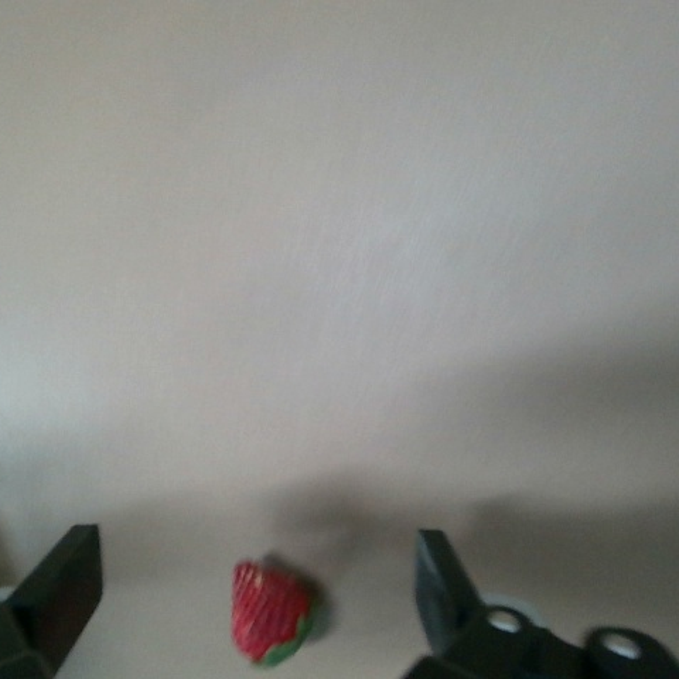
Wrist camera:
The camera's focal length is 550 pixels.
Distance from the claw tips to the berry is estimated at 52 millimetres.
